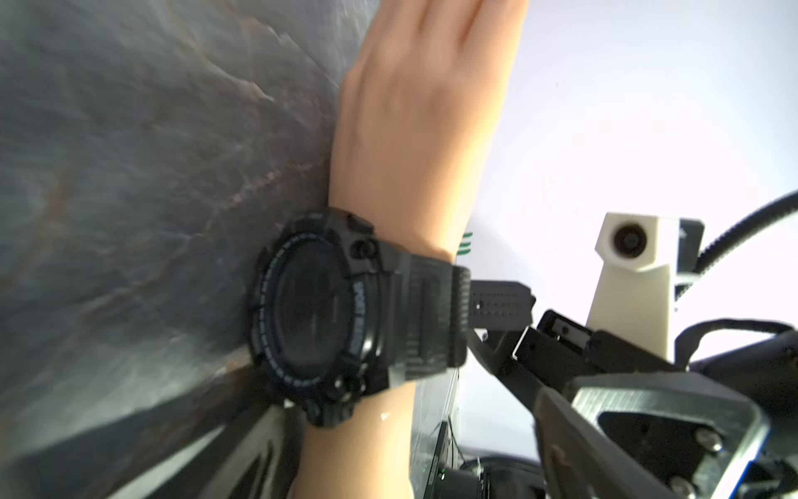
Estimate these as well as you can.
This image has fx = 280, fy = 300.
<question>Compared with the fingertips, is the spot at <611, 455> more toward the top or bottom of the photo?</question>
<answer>Bottom.</answer>
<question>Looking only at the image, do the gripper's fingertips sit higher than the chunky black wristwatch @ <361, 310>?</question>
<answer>No.</answer>
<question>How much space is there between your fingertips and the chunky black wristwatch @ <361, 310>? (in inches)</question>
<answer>1.8 inches.</answer>
